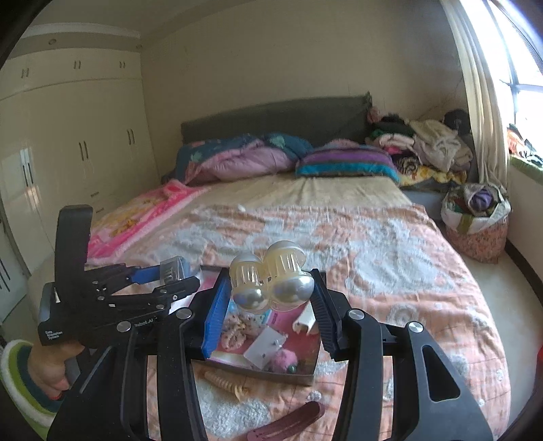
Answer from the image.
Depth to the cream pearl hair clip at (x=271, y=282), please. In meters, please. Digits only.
0.102
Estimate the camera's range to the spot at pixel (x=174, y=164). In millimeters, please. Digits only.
2615
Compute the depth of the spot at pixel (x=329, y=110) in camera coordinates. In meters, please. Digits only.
1.771
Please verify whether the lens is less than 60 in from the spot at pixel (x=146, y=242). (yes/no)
Yes
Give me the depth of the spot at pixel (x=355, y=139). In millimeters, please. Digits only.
1763
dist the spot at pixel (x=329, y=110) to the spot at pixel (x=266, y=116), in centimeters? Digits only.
64.1
